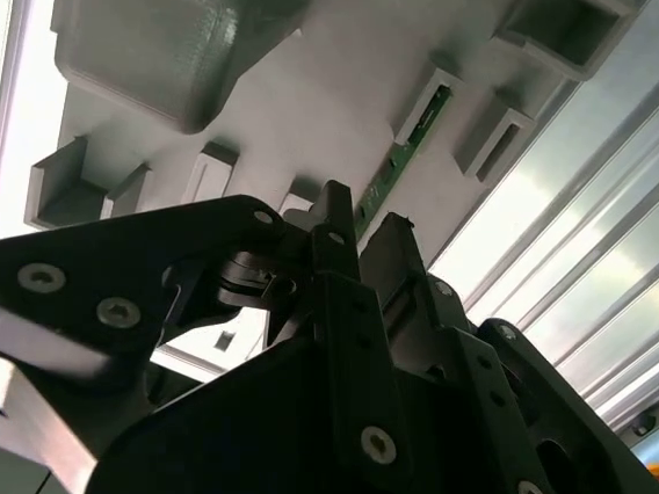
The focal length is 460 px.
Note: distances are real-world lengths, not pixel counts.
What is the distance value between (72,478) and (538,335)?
0.288m

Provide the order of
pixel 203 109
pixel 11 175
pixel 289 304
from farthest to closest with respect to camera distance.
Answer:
pixel 11 175 → pixel 289 304 → pixel 203 109

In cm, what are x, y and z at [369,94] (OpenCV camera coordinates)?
(1.9, -7.1, 21.4)

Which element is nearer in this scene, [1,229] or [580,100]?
[580,100]

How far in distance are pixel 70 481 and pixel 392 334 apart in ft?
0.267

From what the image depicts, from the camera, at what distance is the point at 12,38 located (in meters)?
0.217

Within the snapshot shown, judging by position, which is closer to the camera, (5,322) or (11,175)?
(5,322)

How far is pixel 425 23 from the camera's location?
0.647 feet

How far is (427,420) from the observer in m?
0.083

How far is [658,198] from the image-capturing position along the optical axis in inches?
9.51

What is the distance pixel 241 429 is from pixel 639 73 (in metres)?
0.238

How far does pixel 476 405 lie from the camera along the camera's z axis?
0.263 feet

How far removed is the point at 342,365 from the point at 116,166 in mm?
209

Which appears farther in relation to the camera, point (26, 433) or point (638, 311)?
point (638, 311)

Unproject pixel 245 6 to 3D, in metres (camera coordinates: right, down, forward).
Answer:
(-0.014, -0.041, 0.078)

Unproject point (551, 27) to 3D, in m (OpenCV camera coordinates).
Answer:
(0.094, -0.093, 0.191)

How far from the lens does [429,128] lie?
0.203m

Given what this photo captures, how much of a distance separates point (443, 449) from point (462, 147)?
0.171 m

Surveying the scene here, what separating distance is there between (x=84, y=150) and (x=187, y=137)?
2.19 inches

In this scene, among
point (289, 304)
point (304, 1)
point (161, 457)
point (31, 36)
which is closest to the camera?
point (161, 457)

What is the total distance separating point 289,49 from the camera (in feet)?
0.672

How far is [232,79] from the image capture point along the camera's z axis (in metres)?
0.092

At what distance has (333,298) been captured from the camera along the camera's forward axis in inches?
3.60
